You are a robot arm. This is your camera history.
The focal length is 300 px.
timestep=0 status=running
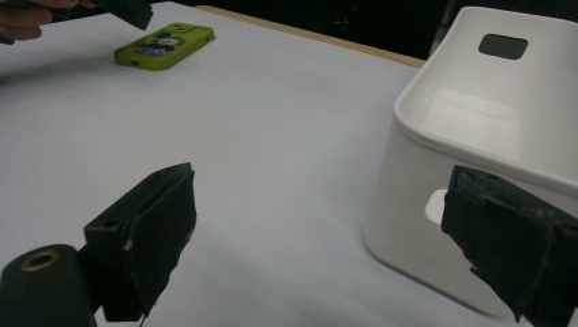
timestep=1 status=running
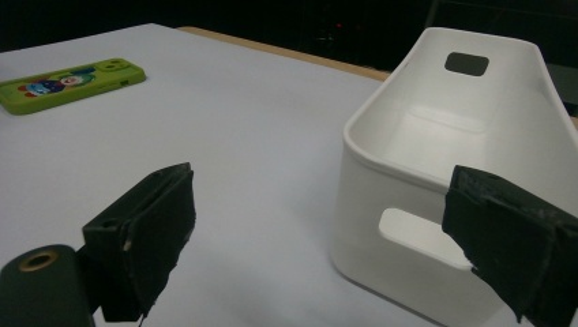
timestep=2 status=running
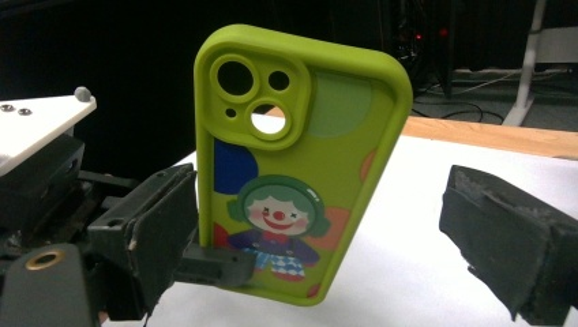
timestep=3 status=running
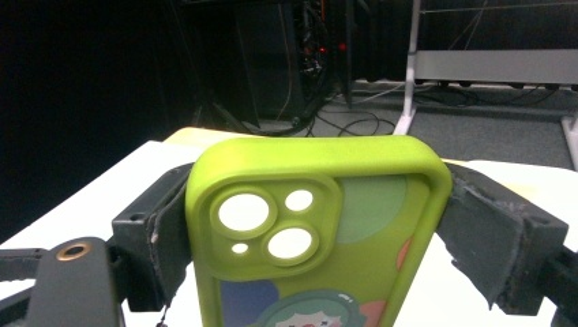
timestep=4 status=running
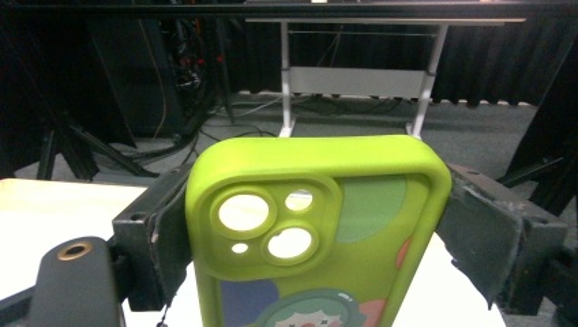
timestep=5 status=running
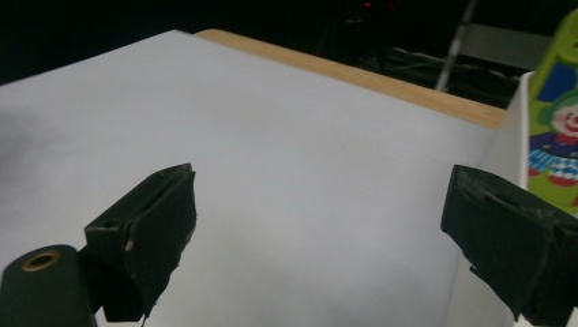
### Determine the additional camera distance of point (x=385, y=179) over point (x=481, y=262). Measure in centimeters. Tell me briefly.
by 20.5 cm

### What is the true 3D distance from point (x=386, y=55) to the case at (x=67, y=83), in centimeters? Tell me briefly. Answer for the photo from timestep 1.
About 185.3 cm apart.

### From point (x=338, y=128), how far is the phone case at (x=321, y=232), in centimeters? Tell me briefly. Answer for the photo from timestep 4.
roughly 179.4 cm

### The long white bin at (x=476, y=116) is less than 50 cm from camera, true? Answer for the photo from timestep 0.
yes

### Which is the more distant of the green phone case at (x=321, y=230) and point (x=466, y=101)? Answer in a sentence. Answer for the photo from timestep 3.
The more distant is point (x=466, y=101).

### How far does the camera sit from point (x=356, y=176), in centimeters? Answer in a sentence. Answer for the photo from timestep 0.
The camera is 23.4 cm from point (x=356, y=176).

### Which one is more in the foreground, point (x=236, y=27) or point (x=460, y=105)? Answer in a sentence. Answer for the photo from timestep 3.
Point (x=236, y=27) is the nearer one.

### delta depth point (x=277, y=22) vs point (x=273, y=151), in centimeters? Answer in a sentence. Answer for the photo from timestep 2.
Point (x=277, y=22) is 133.8 cm farther back.

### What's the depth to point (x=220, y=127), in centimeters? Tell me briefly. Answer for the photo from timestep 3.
About 167.5 cm.

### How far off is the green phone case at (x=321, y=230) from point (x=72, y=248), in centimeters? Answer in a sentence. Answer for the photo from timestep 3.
It's about 5.7 cm.

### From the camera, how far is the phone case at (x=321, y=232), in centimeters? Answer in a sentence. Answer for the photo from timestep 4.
I'd estimate 8.0 cm.

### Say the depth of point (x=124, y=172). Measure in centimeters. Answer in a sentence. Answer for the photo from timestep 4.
I'd estimate 152.0 cm.

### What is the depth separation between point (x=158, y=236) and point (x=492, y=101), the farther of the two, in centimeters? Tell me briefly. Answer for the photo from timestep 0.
Estimated 25.4 cm.

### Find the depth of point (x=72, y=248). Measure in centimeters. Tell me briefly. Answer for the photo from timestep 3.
Depth: 6.3 cm.

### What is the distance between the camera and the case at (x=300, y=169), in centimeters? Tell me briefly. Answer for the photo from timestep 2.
Roughly 11.9 cm.

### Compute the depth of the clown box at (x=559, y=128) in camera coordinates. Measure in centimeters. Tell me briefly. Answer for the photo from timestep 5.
Approximately 23.3 cm.

